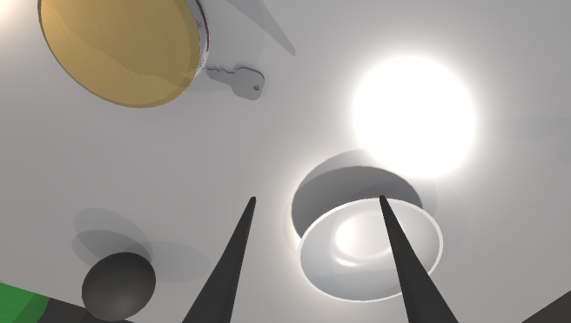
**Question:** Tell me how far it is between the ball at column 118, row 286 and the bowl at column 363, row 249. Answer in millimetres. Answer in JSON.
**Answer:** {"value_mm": 212}

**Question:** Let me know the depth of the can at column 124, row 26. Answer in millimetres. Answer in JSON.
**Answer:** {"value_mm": 187}

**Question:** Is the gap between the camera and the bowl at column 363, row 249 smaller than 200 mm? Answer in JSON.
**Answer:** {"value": false}

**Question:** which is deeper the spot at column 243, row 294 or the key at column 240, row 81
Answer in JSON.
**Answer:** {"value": "spot at column 243, row 294"}

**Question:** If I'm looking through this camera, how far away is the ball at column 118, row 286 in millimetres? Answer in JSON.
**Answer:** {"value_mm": 283}

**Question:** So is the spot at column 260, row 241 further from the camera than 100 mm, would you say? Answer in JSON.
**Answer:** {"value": true}

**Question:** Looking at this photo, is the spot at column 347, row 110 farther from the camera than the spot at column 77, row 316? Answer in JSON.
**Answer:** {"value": false}

